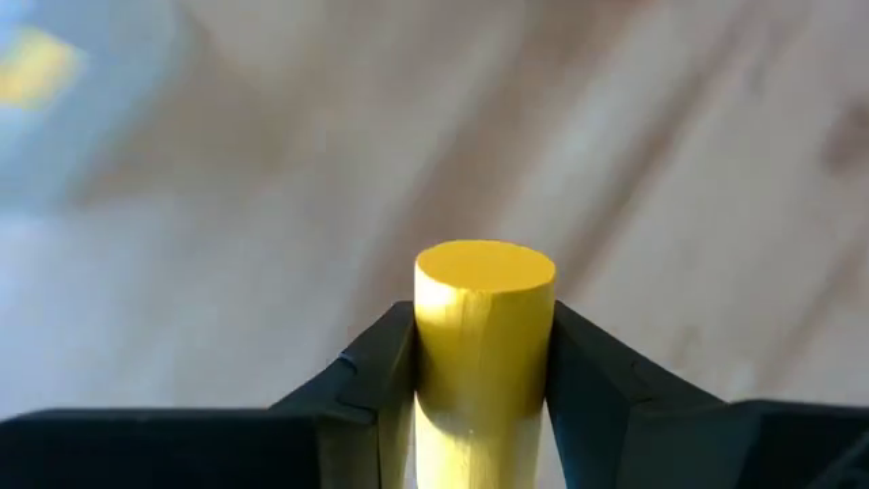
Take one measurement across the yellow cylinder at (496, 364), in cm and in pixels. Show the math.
Physical size ~ 2.6 cm
Opposite edges: (418, 364), (546, 364)
Size in the image = 546 - 418 = 128 px
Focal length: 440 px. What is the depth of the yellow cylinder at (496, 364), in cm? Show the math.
Distance from the camera = focal length * physical size / size in the image = 440 * 2.6 / 128 = 8.9 cm
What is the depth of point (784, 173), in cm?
19.8
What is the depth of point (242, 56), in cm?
20.3
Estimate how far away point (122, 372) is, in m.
0.210
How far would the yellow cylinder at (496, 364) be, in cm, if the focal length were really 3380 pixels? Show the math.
Distance from the camera = focal length * physical size / size in the image = 3380 * 2.6 / 128 = 68.7 cm
